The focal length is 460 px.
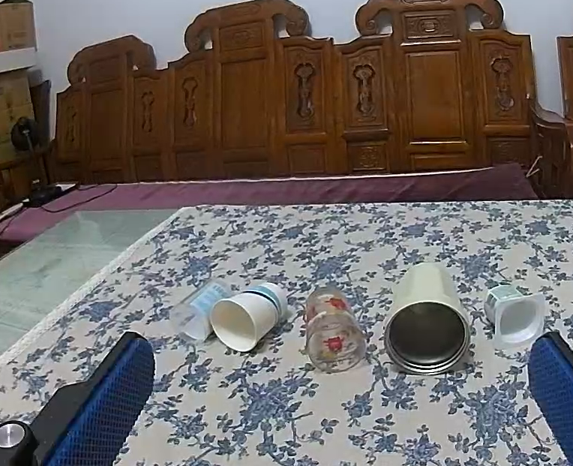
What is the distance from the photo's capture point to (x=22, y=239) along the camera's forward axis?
4.804 feet

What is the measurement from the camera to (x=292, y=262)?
0.776 meters

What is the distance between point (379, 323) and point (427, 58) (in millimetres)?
1201

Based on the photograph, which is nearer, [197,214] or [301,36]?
[197,214]

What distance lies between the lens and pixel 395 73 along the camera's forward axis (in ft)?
4.959

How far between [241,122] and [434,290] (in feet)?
4.587

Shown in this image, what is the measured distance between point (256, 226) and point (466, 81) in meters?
0.971

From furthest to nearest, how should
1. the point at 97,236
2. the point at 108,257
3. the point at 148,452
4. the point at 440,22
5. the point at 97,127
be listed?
the point at 97,127 → the point at 440,22 → the point at 97,236 → the point at 108,257 → the point at 148,452

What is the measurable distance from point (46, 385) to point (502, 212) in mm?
831

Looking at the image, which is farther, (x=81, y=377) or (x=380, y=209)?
(x=380, y=209)

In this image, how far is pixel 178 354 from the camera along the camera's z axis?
1.871 ft

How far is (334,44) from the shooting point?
156.7 cm

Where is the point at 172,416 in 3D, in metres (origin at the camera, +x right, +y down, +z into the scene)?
(-0.126, 0.196, 0.459)

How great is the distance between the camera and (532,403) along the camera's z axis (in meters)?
0.390

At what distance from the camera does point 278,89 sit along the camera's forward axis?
65.59 inches

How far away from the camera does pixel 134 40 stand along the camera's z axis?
6.044 ft

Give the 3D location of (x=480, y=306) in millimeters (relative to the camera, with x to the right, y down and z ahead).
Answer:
(253, 100, 566)

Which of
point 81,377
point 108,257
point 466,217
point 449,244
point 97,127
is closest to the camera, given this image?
point 81,377

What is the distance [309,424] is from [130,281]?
0.470m

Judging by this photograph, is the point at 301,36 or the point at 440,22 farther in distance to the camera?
the point at 301,36

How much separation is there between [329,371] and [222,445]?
0.495 feet

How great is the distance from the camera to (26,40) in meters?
1.997

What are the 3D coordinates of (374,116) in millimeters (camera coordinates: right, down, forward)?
(305, -407, 1563)
